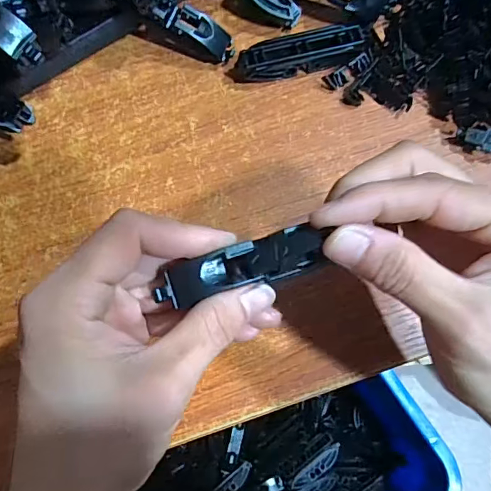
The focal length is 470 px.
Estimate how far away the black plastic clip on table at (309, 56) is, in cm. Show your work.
Opposite edges: (232, 70), (368, 39)
Actual size: about 8.5 cm
Size in the image = sqrt((368 - 232)^2 + (70 - 39)^2) = 139 px
Depth = focal length * actual size / size in the image = 470 * 8.5 / 139 = 28.7 cm
